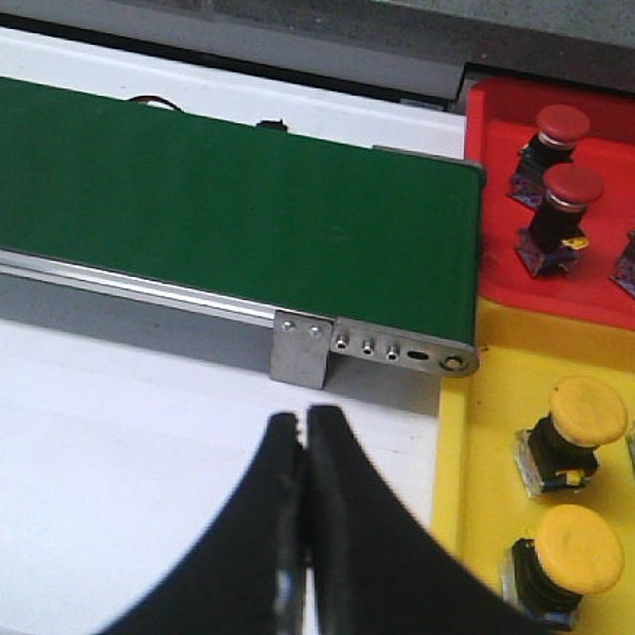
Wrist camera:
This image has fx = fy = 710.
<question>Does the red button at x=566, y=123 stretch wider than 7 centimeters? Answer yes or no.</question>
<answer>no</answer>
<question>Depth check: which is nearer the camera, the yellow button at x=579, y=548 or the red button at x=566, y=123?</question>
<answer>Between the yellow button at x=579, y=548 and the red button at x=566, y=123, the one closer to the camera is the yellow button.</answer>
